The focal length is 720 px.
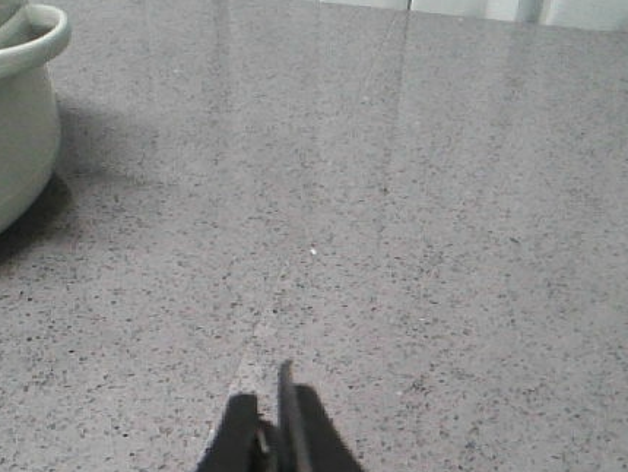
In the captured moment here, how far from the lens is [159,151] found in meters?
0.496

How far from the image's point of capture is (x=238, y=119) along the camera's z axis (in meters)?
0.537

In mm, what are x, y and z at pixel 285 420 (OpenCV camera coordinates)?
(-4, 26, 102)

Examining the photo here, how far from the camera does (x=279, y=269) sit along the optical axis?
0.400 metres

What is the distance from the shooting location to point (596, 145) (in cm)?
52.8

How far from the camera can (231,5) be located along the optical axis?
727 millimetres

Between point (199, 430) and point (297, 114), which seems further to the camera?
point (297, 114)

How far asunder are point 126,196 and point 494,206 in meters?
0.231

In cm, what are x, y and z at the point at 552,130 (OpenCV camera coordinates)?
(17.3, -7.6, 54.3)

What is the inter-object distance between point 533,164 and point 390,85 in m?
0.145

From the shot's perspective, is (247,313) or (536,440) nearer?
(536,440)

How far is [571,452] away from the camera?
31.4 cm

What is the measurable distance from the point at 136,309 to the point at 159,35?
1.211ft

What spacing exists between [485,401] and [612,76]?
0.393m

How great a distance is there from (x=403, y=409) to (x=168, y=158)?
0.252 meters

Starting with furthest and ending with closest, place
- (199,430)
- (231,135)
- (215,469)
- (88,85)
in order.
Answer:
(88,85), (231,135), (199,430), (215,469)

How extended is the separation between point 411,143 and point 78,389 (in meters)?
0.296

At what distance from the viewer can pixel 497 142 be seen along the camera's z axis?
0.526m

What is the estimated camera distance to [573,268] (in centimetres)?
41.5

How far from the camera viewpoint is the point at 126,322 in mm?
360

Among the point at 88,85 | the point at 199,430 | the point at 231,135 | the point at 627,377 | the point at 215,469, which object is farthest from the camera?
the point at 88,85

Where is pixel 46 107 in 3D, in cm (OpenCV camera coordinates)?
(-15.3, -7.4, 40.4)

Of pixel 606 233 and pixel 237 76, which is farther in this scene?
pixel 237 76
